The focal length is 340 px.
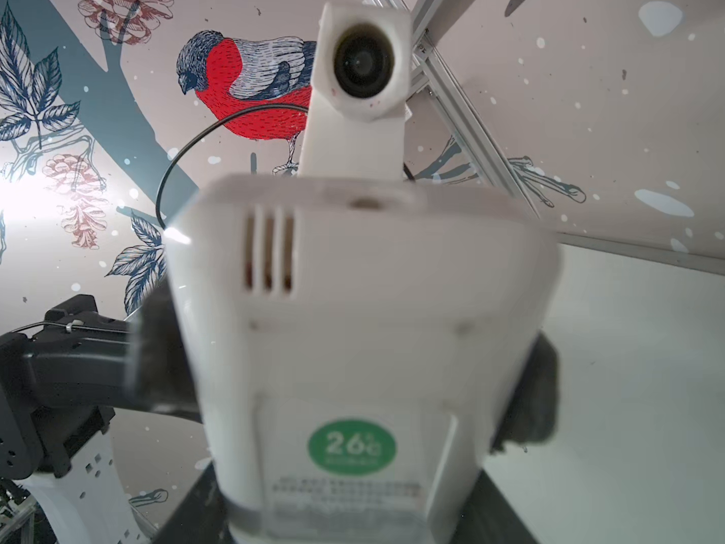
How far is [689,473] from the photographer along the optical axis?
26.7cm

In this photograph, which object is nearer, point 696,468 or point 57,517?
point 696,468

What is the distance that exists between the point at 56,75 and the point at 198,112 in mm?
253

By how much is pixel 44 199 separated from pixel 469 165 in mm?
822

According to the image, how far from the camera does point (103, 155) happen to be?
60.8 centimetres

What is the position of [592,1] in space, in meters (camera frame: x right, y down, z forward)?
(0.230, -0.254, 0.346)

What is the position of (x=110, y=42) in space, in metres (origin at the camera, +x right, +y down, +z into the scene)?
(-0.452, -0.386, 0.574)

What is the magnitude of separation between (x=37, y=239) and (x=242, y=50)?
51.8cm

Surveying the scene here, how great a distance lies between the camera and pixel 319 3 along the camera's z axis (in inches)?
23.72

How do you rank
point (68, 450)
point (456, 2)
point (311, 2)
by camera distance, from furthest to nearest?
point (311, 2) > point (456, 2) > point (68, 450)

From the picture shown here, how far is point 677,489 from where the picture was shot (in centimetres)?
26.5

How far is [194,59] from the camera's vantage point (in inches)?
23.46

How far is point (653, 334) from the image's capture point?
36.5 centimetres

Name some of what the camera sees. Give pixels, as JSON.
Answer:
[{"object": "green round sticker", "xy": [351, 445]}]

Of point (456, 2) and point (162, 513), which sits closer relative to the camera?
point (456, 2)

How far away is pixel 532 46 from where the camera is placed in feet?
1.449

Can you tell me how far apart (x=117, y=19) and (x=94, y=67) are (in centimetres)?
9.0

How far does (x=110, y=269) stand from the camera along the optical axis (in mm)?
648
